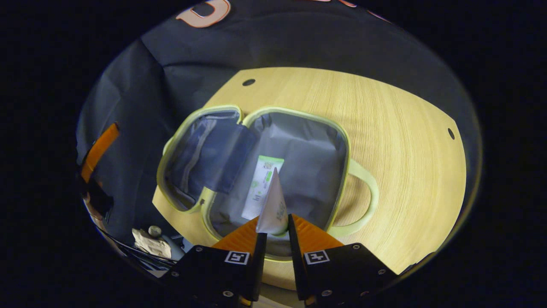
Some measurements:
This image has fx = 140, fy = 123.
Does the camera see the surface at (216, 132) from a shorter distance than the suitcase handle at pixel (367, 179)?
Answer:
no
